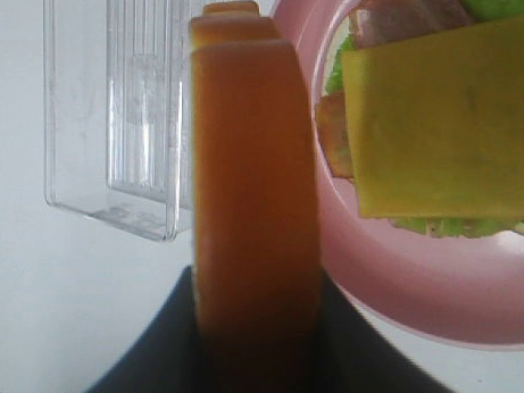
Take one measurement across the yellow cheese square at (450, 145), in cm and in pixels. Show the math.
Physical span ≈ 7.8 cm
Edges: (433, 34), (462, 217)
Span in pixels = √((462 − 433)² + (217 − 34)²) = 185 px
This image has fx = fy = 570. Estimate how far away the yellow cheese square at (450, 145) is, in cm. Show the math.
Distance from the camera = focal length × physical span / span in pixels = 570 × 7.8 / 185 = 24.0 cm
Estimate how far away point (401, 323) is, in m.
0.27
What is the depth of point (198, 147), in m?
0.08
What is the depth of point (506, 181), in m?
0.23
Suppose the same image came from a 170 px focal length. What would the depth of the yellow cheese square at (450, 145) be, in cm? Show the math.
Distance from the camera = focal length × physical span / span in pixels = 170 × 7.8 / 185 = 7.2 cm
